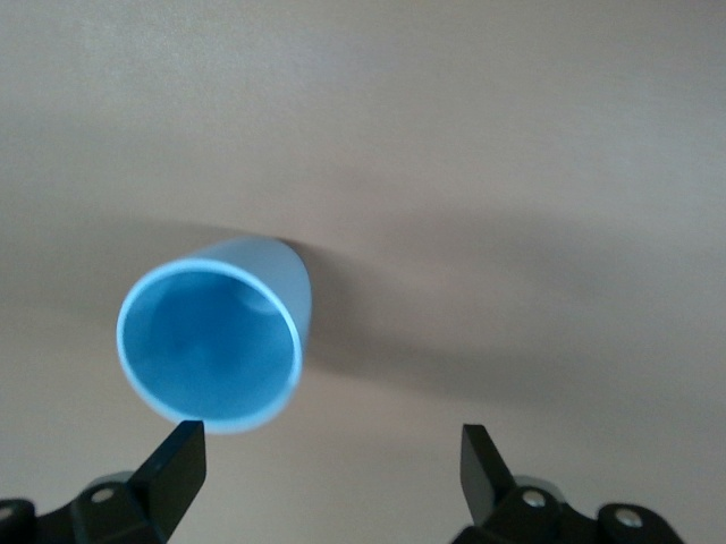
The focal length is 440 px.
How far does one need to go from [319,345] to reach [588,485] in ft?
0.75

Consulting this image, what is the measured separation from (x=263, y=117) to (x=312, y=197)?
0.179ft

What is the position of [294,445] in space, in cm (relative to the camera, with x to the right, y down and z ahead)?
(-5.2, 12.6, 32.1)

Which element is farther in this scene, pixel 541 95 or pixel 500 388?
pixel 500 388

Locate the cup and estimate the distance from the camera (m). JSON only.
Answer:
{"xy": [216, 334], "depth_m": 0.254}

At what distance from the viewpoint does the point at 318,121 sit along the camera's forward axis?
25.8 cm

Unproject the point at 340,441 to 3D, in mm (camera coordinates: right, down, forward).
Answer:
(-18, 122, 319)

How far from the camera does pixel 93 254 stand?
0.28 metres

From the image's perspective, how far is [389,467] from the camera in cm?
32.4

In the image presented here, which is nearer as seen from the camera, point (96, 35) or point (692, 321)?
point (96, 35)

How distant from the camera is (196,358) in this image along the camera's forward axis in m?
0.23

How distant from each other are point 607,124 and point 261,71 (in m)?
0.20

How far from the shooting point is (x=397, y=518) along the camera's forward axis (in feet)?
1.11

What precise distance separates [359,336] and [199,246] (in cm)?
11.9

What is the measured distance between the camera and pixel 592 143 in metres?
0.26

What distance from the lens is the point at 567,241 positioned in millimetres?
276

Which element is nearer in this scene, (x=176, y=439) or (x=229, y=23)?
(x=176, y=439)

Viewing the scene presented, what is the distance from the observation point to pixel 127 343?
0.606ft
